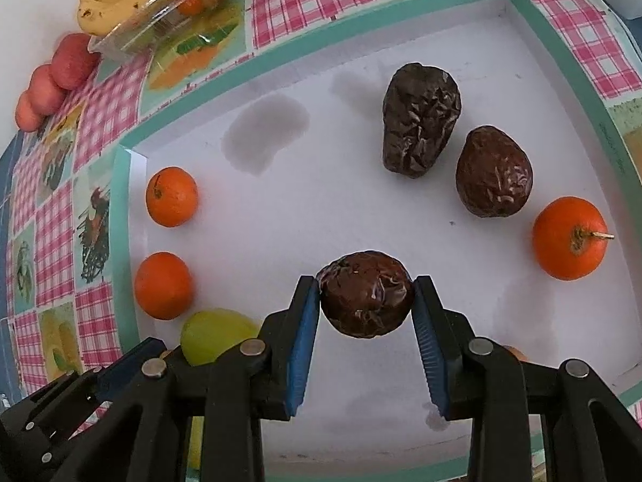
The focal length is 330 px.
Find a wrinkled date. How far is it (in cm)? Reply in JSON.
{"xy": [366, 295], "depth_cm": 10.6}
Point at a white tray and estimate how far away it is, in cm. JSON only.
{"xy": [506, 65], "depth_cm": 16.7}
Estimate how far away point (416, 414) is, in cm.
13.3
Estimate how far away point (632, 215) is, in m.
0.118
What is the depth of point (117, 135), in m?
0.236
